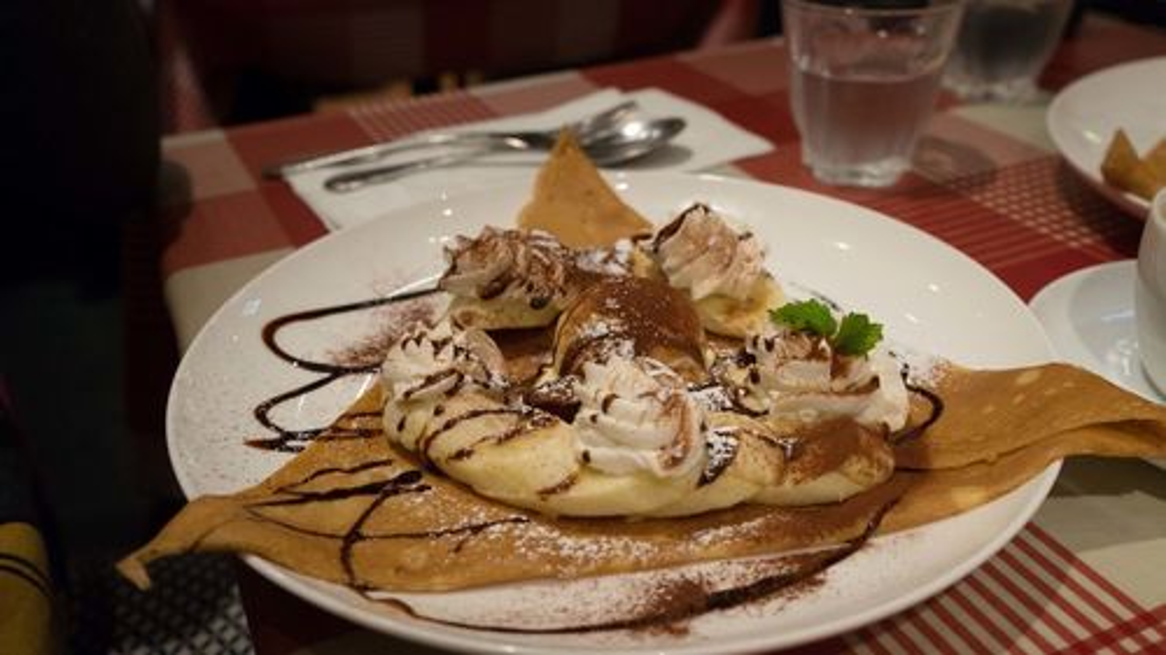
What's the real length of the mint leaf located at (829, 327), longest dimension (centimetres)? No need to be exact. 3
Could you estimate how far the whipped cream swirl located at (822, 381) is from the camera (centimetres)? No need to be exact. 48
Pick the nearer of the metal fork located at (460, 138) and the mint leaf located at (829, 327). mint leaf
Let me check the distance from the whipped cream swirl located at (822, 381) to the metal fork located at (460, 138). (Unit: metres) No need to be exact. 0.28
